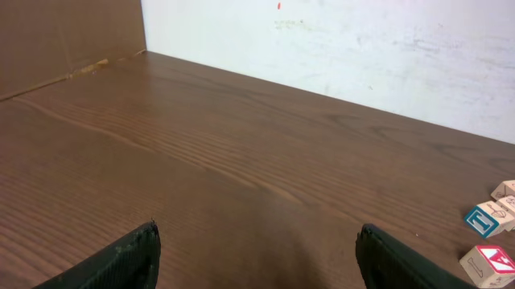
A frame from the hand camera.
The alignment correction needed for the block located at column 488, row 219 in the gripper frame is 0.275 m right and 0.145 m down.
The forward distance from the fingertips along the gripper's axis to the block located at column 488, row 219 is 0.169 m.
